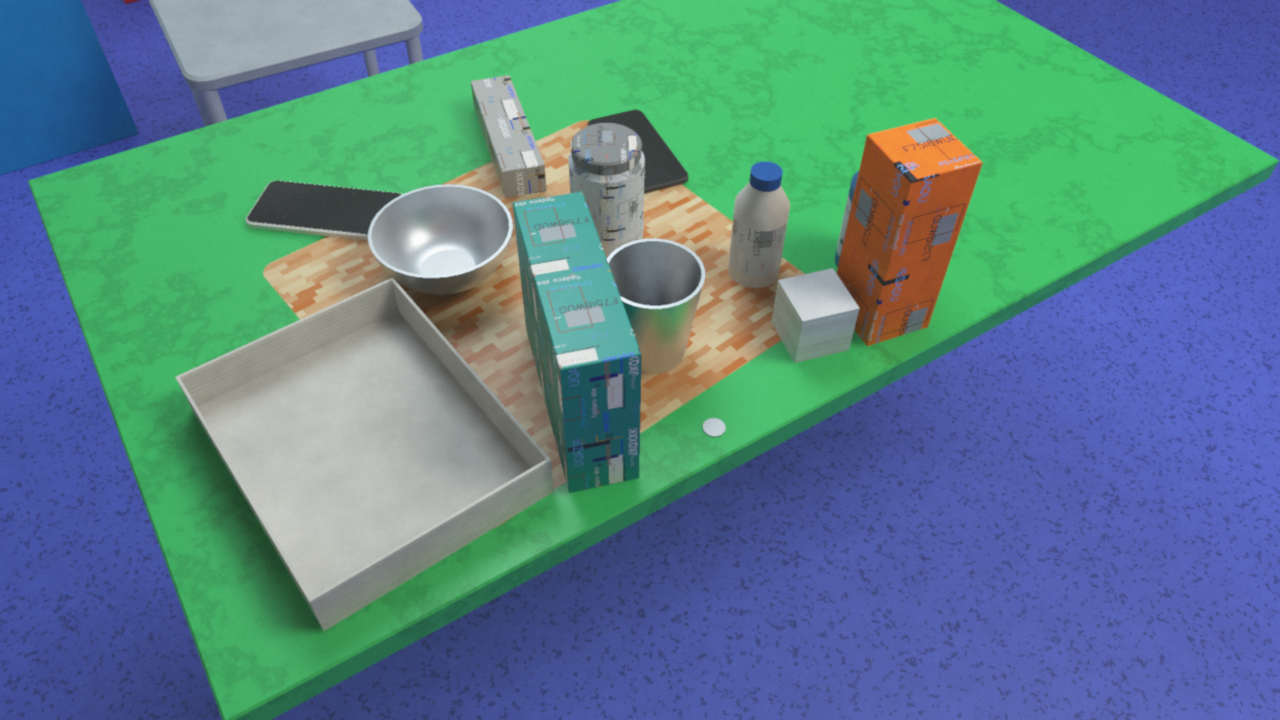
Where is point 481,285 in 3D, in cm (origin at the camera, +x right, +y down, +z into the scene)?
(-16.0, -7.5, 98.2)

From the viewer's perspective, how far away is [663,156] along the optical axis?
111.7 centimetres

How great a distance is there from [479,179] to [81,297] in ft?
1.380

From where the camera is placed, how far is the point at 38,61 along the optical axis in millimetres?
2127

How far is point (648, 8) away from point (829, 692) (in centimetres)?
102.3

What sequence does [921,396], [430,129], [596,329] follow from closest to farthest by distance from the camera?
1. [596,329]
2. [430,129]
3. [921,396]

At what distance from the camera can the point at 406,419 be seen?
2.826 ft

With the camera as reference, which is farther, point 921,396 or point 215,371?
point 921,396

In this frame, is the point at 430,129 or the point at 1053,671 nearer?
the point at 430,129

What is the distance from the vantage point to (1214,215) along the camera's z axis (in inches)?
86.42

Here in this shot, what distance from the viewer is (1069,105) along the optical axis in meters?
1.213

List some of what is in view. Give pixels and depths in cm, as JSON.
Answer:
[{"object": "box", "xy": [508, 137], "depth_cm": 109.0}, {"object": "cup", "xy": [658, 285], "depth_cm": 91.0}]

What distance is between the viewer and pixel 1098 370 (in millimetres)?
1875

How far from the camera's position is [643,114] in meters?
1.174

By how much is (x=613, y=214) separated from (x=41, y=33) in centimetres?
179.5

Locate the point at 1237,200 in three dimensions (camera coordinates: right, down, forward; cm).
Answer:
(137.2, -36.6, 223.3)

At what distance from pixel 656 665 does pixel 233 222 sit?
870 millimetres

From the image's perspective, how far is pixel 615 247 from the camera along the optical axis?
98.2cm
